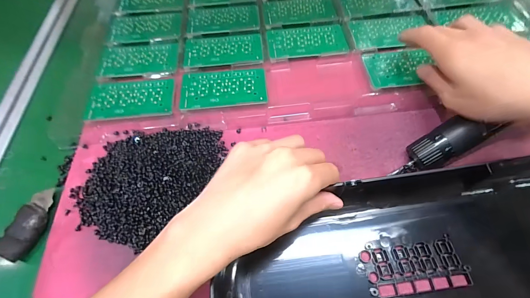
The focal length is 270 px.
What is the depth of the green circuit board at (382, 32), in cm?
37.6
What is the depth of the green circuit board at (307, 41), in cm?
37.7
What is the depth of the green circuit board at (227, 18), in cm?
40.7
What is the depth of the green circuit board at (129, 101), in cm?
33.8
